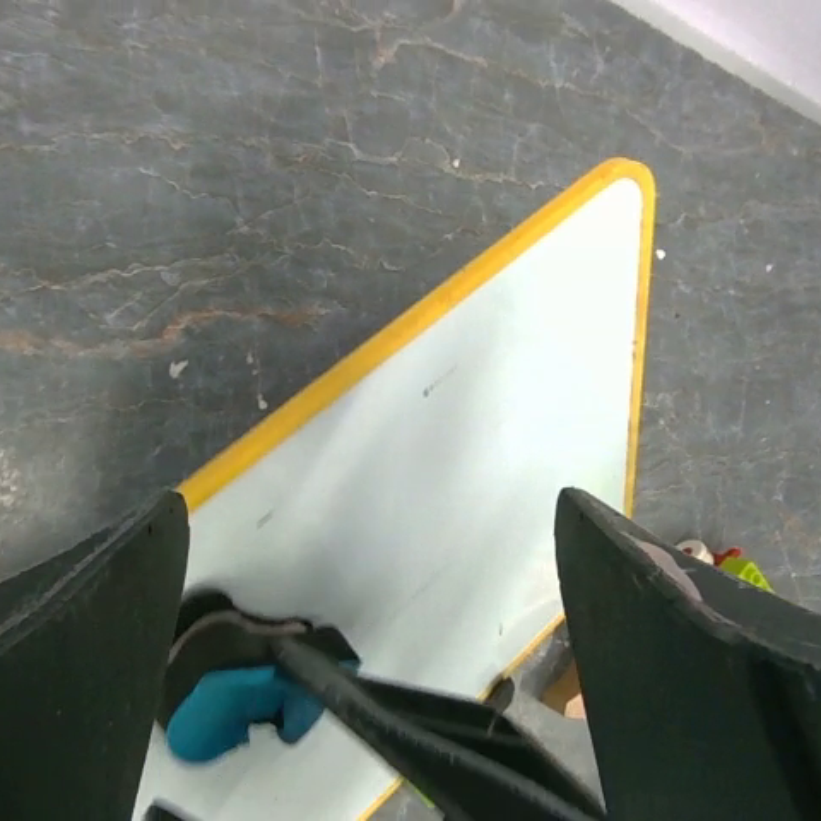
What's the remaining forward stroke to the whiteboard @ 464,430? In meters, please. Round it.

Around 0.08 m forward.

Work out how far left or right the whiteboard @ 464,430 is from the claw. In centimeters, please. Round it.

My estimate is 3 cm to the right.

